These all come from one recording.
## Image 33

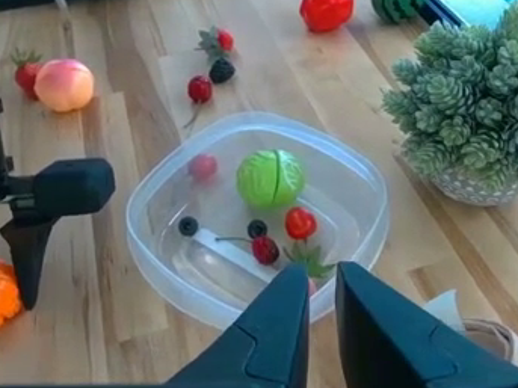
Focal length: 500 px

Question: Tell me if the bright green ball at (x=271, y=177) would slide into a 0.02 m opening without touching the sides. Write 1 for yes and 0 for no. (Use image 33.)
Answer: 0

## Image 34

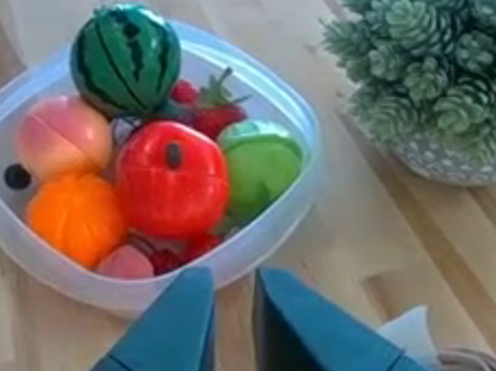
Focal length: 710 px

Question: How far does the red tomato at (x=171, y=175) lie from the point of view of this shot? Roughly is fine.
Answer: 0.37 m.

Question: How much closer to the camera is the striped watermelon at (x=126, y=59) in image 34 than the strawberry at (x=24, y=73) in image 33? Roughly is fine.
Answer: 0.10 m.

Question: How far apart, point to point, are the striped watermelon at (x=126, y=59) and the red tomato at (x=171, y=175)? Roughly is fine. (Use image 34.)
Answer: 0.08 m.

